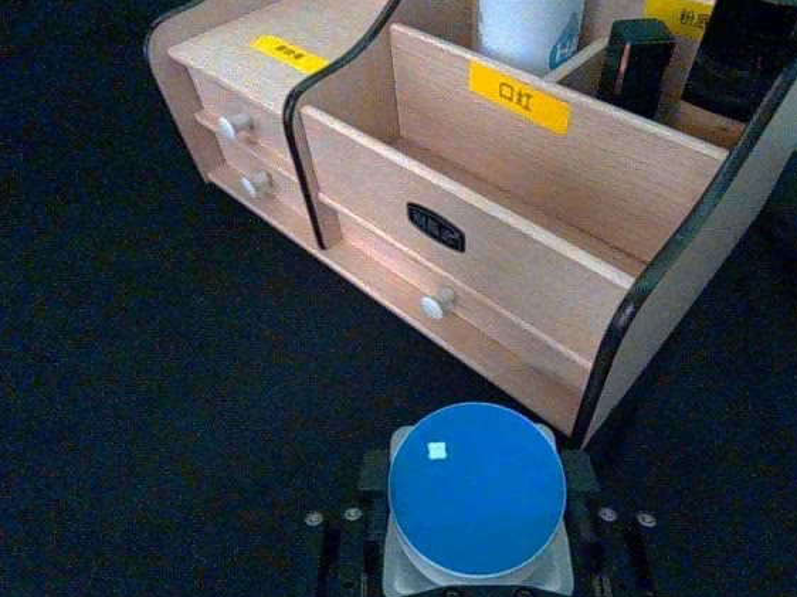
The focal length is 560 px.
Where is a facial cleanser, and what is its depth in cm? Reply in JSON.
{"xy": [528, 3], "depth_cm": 21.5}
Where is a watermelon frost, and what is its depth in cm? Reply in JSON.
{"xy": [478, 484], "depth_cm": 14.3}
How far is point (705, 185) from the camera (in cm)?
19.4
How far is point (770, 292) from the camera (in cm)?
28.0
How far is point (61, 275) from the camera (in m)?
0.30
